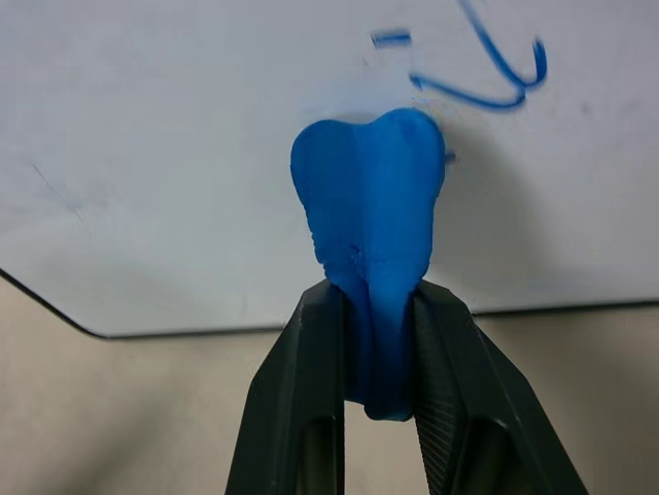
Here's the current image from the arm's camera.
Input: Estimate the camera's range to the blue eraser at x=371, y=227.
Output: I'd estimate 0.086 m.
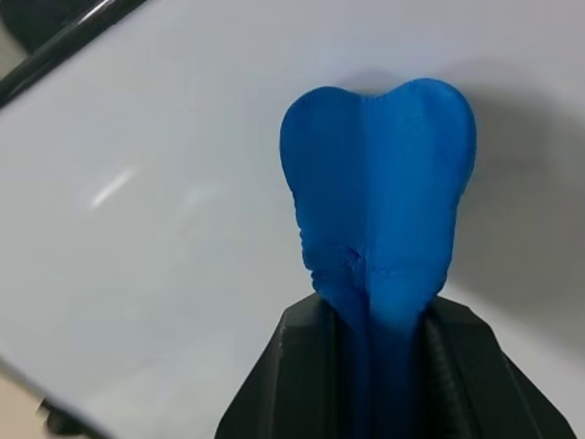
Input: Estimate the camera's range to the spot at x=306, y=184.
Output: I'd estimate 0.090 m.
